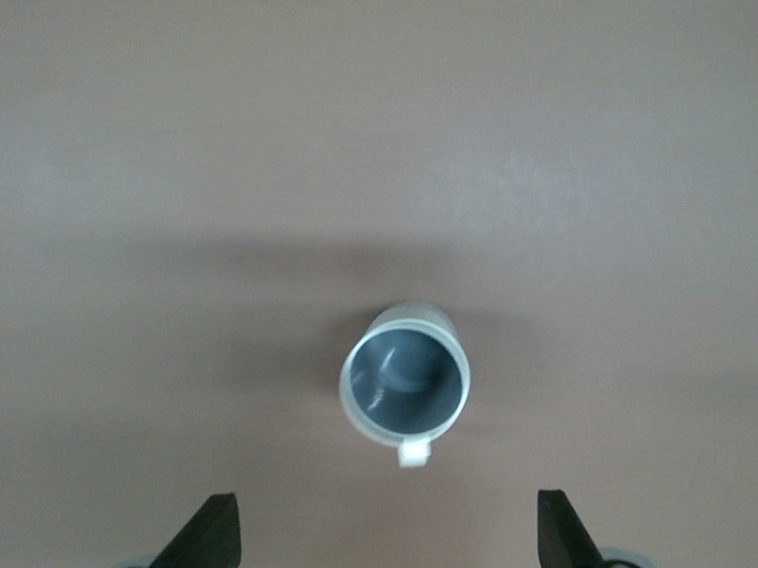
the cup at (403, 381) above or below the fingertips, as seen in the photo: above
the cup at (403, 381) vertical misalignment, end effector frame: down 0.9 inches
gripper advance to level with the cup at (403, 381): 10.0 inches
